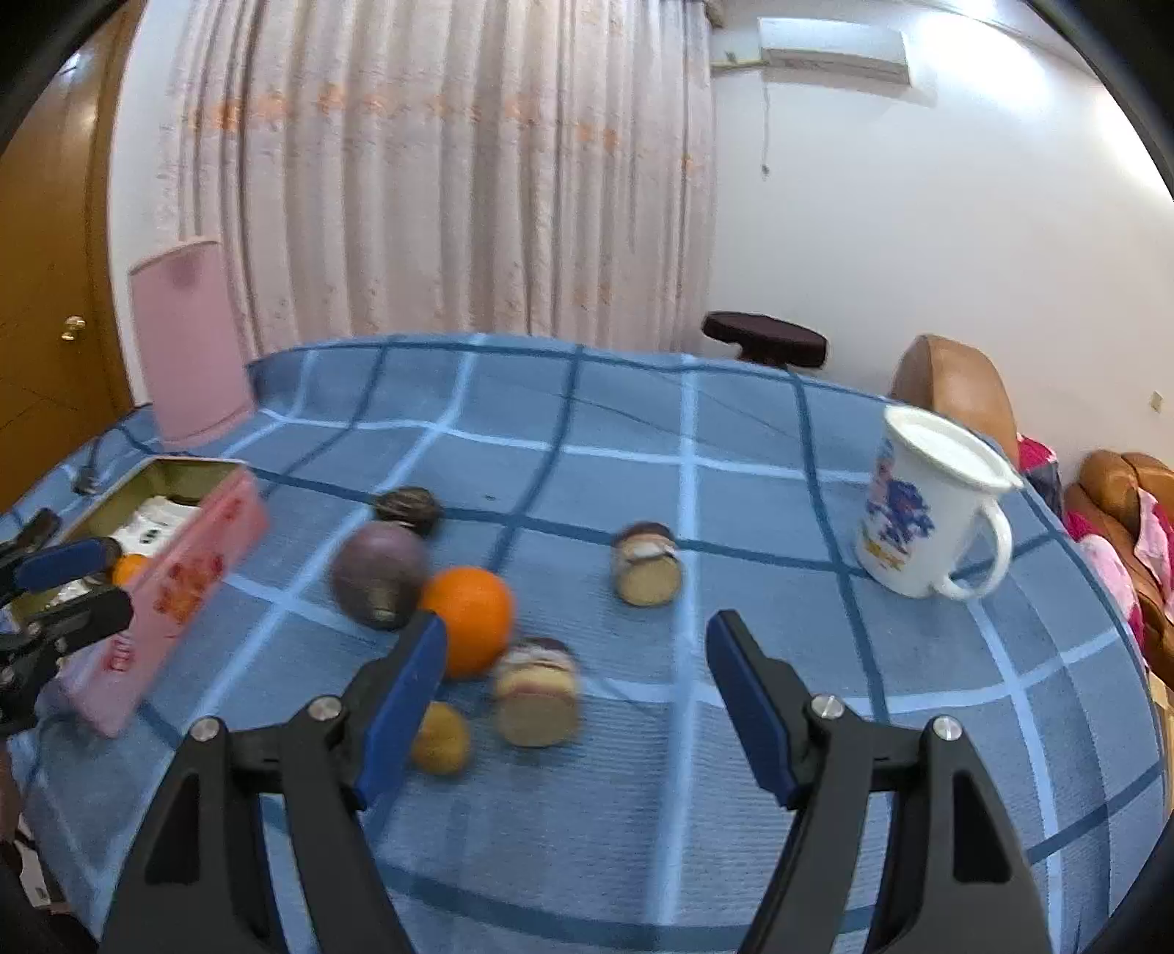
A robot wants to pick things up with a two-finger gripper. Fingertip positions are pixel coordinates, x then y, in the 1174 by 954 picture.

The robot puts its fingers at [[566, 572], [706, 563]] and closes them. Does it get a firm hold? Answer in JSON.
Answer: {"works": true}

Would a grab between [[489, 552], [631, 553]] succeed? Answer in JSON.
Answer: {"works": false, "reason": "finger_hits_object"}

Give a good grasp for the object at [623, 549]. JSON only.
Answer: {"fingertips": [[590, 578], [689, 572]]}

